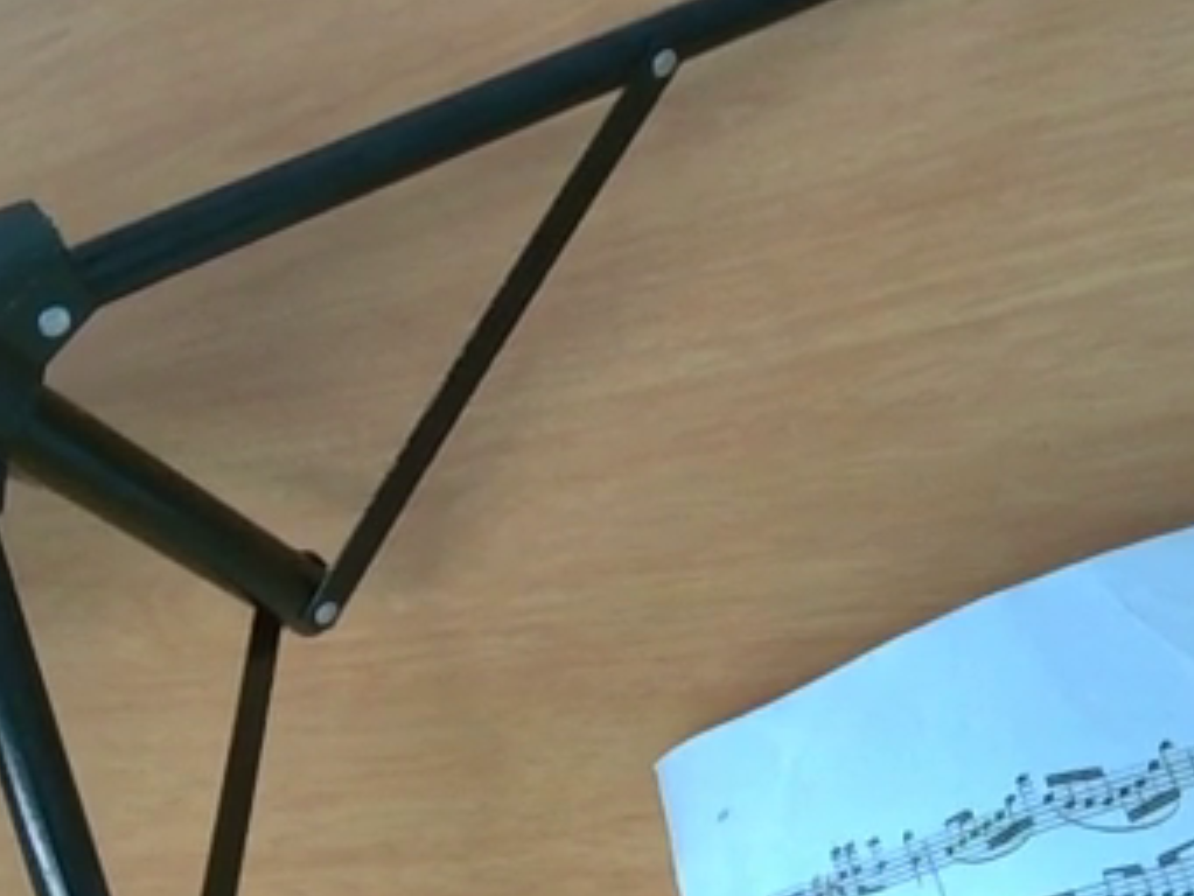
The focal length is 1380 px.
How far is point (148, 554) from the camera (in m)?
0.457
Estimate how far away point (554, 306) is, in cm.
41.1
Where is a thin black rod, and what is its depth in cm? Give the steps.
Pixel: (642, 96)
Opposite edges: (323, 605), (662, 57)
Apparent size = √((662 - 323)² + (605 - 57)²) = 644 px
Physical size ≈ 15.7 cm
Distance from the camera = focal length × physical size / apparent size = 1380 × 15.7 / 644 = 33.6 cm
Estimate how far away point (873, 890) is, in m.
0.280
